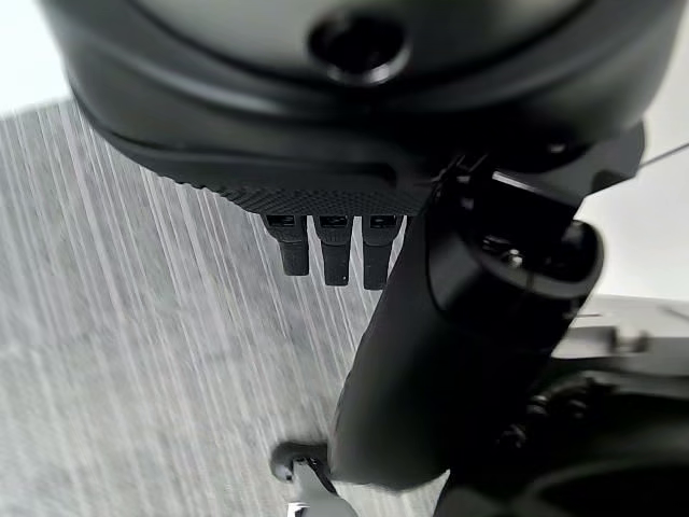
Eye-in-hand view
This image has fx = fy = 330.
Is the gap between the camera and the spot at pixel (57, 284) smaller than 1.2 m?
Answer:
yep
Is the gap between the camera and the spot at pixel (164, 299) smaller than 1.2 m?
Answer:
yep
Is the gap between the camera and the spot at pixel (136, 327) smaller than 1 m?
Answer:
yep
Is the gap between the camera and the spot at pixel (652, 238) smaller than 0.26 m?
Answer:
nope
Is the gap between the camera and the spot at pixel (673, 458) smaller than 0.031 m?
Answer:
nope
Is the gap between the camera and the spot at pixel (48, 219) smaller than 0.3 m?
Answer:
nope
